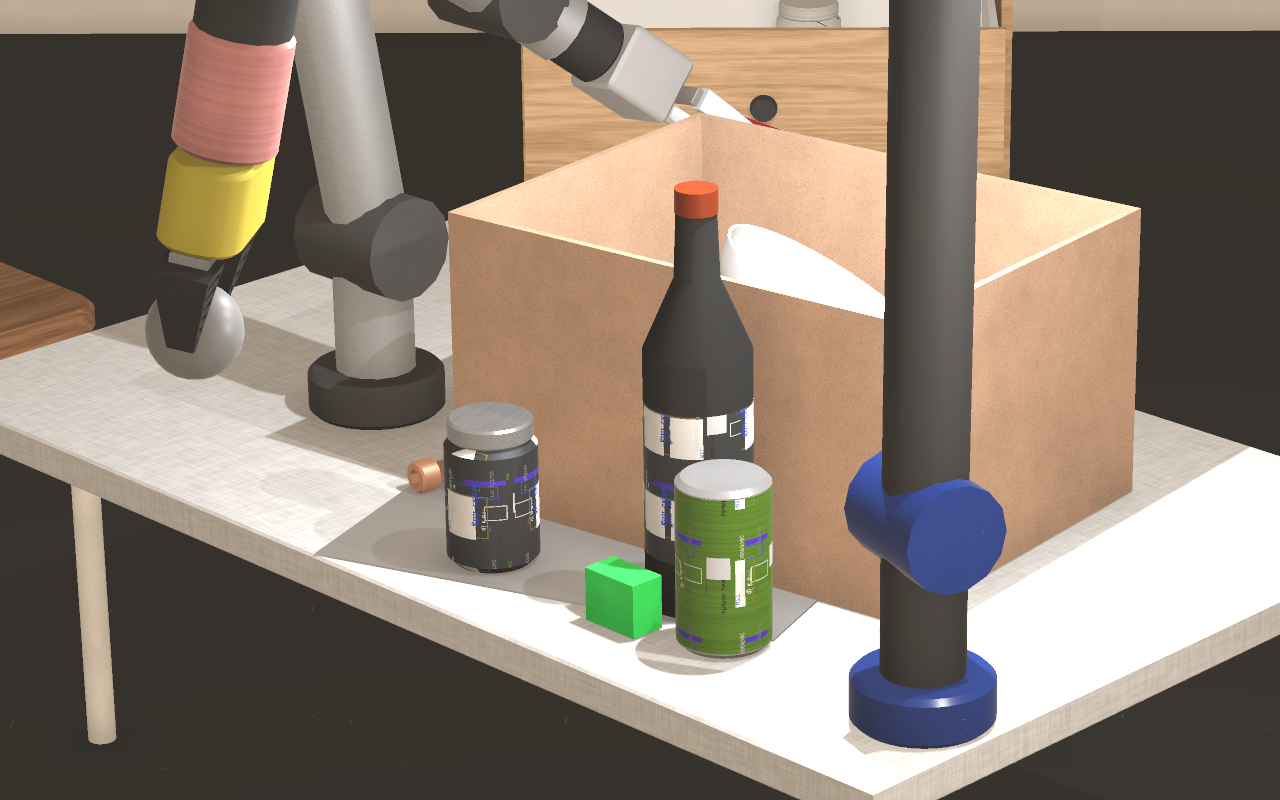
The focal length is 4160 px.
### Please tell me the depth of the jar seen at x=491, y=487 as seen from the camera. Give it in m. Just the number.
2.92

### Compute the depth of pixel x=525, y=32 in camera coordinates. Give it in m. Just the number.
3.34

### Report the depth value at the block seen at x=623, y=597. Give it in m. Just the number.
2.83

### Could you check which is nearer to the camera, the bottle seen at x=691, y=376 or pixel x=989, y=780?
bottle seen at x=691, y=376

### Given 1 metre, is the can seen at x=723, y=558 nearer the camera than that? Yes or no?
No

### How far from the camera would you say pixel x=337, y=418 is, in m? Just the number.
3.21

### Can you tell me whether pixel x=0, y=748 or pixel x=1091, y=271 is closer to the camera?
pixel x=1091, y=271

